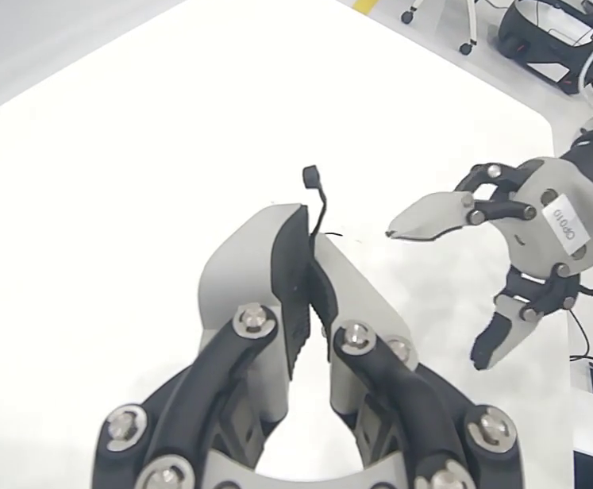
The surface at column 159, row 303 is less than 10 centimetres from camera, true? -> nope
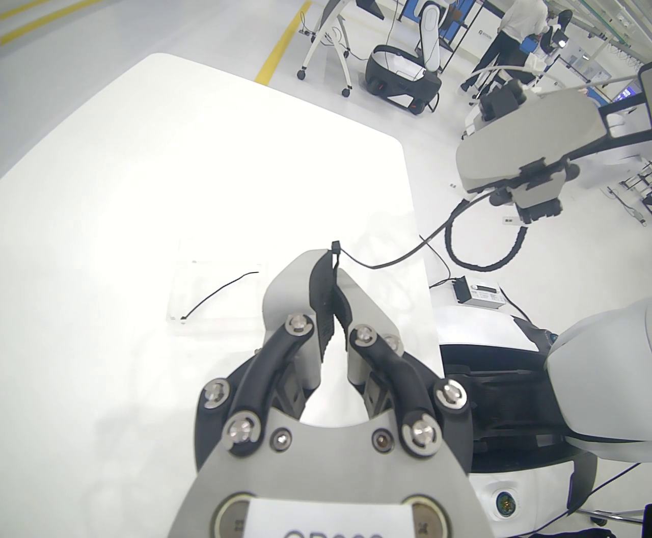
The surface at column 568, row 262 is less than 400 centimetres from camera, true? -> yep
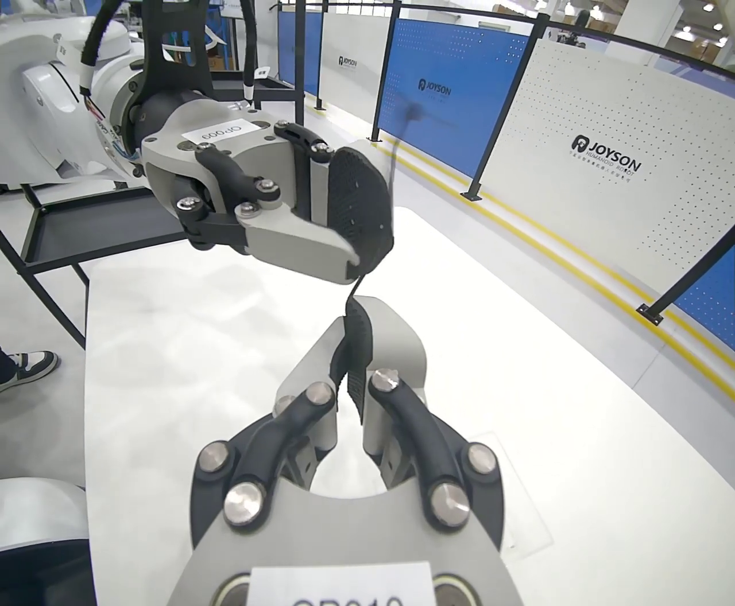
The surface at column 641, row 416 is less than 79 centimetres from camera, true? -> yep
